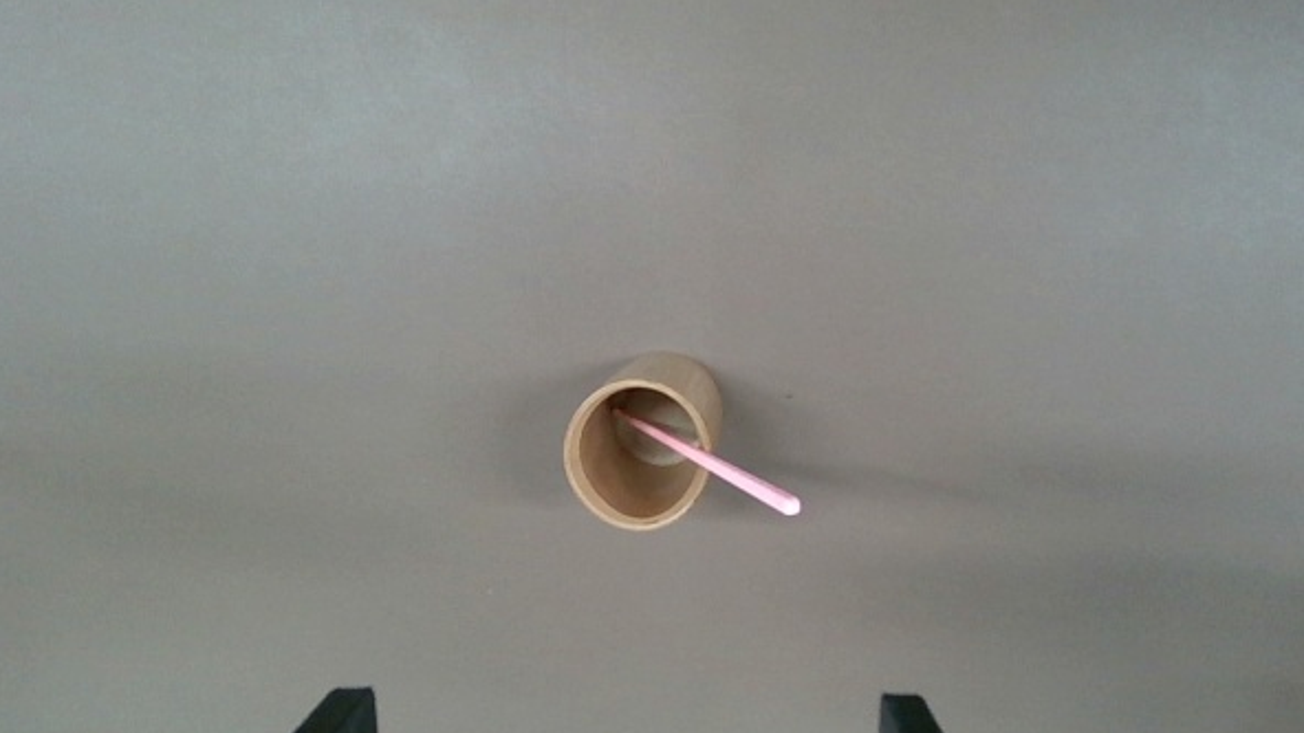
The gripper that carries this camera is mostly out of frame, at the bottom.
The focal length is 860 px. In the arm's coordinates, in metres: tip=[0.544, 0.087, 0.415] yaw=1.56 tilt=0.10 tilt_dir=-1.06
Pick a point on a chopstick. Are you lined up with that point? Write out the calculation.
Chopstick: at (721, 469)
Spot straight below the gripper: (722, 390)
Error right in the picture ≈ 0.005 m
Error up in the picture ≈ -0.019 m
Picture right, in the arm's axes = (cos(yaw), sin(yaw)) = (cos(1.56), sin(1.56)) = (0.011, 1.000)
Picture up, in the arm's axes = (-sin(yaw), cos(yaw)) = (-1.000, 0.011)
Move = error right × picture right + error up × picture up = 0.005 × (0.011, 1.000) + (-0.019) × (-1.000, 0.011) = (0.019, 0.005) m
Goal = tip + move = (0.544, 0.087) + (0.019, 0.005) = (0.563, 0.092) m
Length of the move = √(0.019² + 0.005²) = 0.01965 m
Lined up (within 0.02 m)? 0.01965 < 0.02, so yes
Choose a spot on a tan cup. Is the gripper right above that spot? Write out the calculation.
Tan cup: at (635, 452)
Spot straight below the gripper: (722, 390)
Error right in the picture ≈ -0.059 m
Error up in the picture ≈ -0.040 m
Picture right, in the arm's axes = (cos(yaw), sin(yaw)) = (cos(1.56), sin(1.56)) = (0.011, 1.000)
Picture up, in the arm's axes = (-sin(yaw), cos(yaw)) = (-1.000, 0.011)
Move = error right × picture right + error up × picture up = -0.059 × (0.011, 1.000) + (-0.040) × (-1.000, 0.011) = (0.039, -0.059) m
Goal = tip + move = (0.544, 0.087) + (0.039, -0.059) = (0.583, 0.028) m
Length of the move = √(0.039² + (-0.059)²) = 0.071 m
Lined up (within 0.02 m)? 0.071 ≥ 0.02, so no
